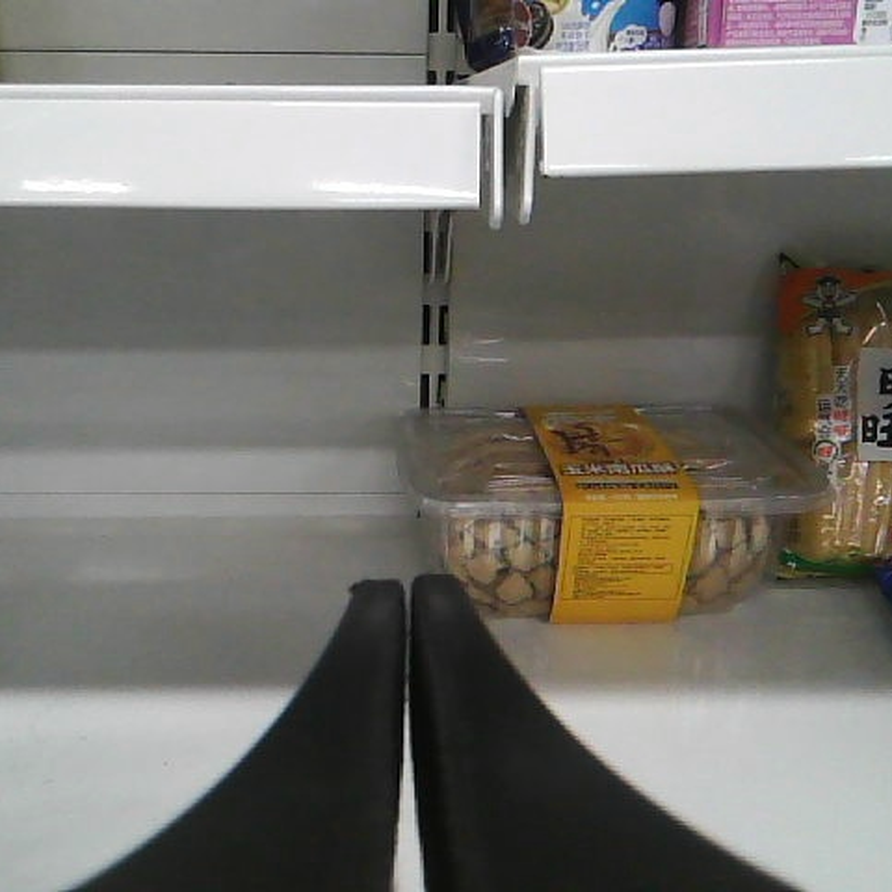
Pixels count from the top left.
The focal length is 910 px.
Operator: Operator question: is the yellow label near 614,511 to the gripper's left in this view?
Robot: no
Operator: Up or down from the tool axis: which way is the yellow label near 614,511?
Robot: down
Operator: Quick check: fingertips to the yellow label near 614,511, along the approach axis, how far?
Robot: around 34.8 cm
